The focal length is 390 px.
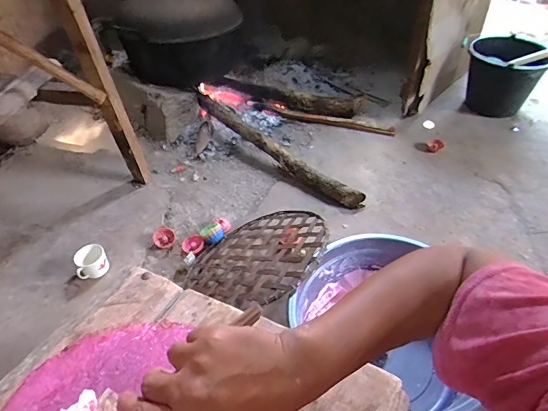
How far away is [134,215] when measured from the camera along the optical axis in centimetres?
127.4

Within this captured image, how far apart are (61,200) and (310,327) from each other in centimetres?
128.6

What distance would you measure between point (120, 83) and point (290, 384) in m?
1.49

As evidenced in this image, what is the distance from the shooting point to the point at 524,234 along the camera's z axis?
118.1cm

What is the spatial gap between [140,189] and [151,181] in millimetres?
51

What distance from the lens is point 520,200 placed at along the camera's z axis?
4.141 ft

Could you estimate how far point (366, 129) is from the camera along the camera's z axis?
1592 mm

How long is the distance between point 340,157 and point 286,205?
33.8cm

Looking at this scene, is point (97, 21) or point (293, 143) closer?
point (293, 143)

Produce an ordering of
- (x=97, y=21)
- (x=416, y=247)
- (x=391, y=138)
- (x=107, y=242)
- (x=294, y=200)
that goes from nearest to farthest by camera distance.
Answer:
(x=416, y=247) → (x=107, y=242) → (x=294, y=200) → (x=391, y=138) → (x=97, y=21)

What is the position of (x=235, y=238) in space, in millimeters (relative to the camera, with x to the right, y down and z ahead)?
(-115, 98, 1166)

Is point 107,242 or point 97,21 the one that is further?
point 97,21

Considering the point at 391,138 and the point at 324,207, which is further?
the point at 391,138

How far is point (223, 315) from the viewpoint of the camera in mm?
646

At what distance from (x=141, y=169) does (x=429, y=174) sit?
100.5 cm

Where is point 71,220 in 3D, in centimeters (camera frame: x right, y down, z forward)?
(-65.6, 4.9, 127.8)

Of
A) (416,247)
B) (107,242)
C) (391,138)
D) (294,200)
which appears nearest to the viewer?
(416,247)

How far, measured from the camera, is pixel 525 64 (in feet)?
4.75

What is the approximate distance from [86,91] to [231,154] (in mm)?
547

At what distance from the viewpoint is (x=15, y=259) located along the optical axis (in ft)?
3.76

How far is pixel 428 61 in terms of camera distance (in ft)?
4.68

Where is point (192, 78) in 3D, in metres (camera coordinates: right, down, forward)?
(-0.344, -0.541, 1.666)

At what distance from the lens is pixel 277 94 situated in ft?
5.41
